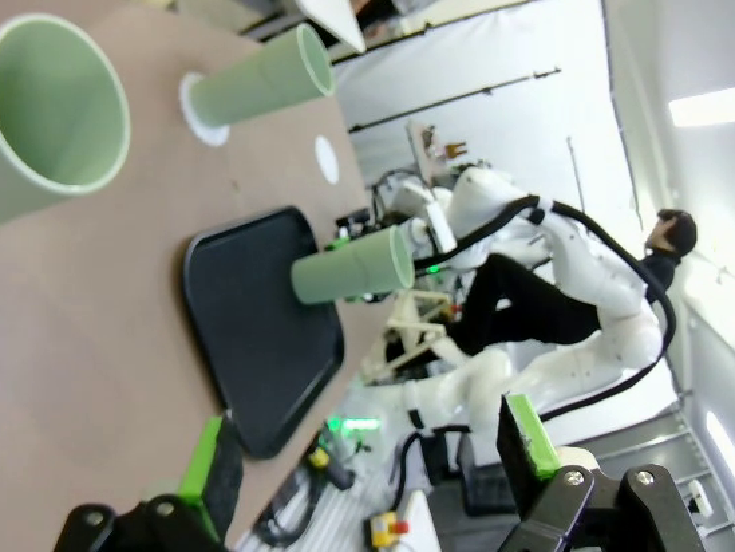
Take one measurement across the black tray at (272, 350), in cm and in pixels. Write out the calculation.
Real size ~ 26.3 cm
Opposite edges: (235, 225), (297, 423)
Apparent size = sqrt((297 - 235)**2 + (423 - 225)**2) = 207 px
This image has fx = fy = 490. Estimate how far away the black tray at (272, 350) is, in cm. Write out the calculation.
Distance from the camera = focal length * real size / apparent size = 490 * 26.3 / 207 = 62.3 cm
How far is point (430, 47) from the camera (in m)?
2.606
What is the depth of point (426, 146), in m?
2.284
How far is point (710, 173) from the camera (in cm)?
249.9
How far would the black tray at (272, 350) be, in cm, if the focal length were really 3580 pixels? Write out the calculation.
Distance from the camera = focal length * real size / apparent size = 3580 * 26.3 / 207 = 454.9 cm
